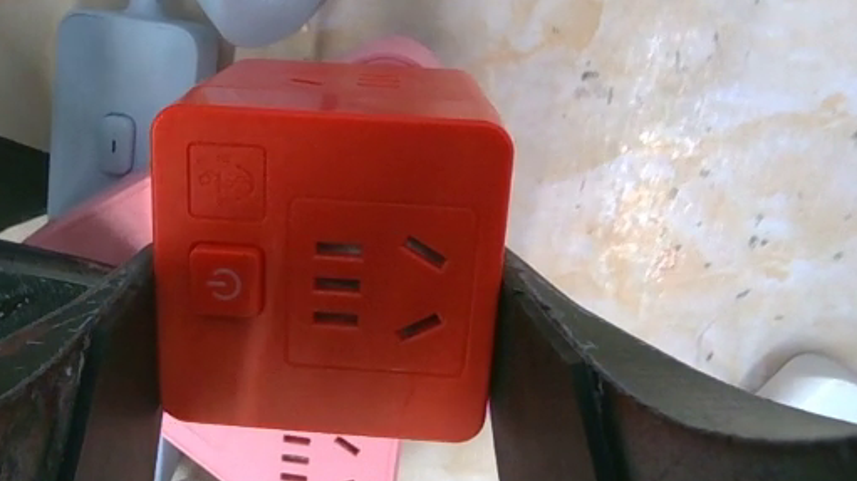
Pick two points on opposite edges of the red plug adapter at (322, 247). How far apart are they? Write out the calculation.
True size ≈ 5.7 cm
Opposite edges: (155, 236), (503, 259)
Apparent size = √((503 − 155)² + (259 − 236)²) = 349 px
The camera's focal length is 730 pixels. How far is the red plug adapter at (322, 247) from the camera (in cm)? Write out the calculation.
Distance = focal length × true size ÷ apparent size = 730 × 5.7 ÷ 349 = 11.9 cm
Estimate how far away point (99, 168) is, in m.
0.219
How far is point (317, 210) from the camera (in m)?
0.117
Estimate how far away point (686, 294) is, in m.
0.229
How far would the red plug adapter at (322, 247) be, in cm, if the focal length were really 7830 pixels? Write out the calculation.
Distance = focal length × true size ÷ apparent size = 7830 × 5.7 ÷ 349 = 127.9 cm
